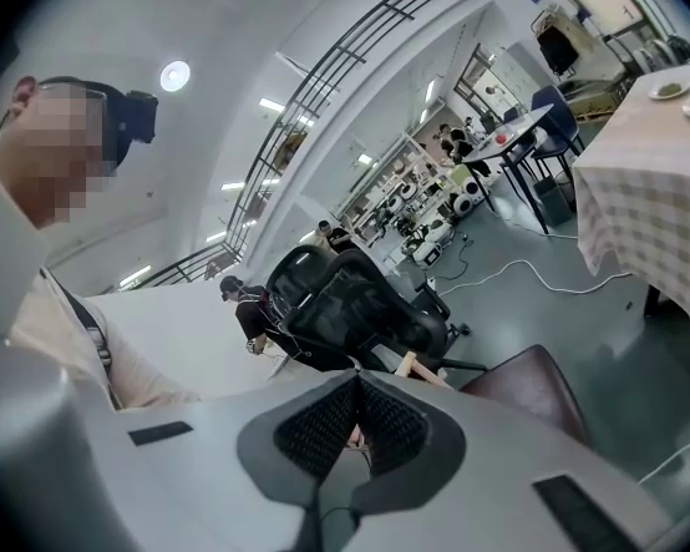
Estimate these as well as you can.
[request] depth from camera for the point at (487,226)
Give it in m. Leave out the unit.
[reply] 1.750
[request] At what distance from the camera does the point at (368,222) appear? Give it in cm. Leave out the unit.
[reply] 338.6
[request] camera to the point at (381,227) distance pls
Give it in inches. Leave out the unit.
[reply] 129.0
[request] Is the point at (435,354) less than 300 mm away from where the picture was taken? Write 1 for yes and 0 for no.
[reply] 0
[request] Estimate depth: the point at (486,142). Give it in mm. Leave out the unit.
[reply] 1236
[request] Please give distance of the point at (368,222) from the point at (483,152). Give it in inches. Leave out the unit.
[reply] 91.9
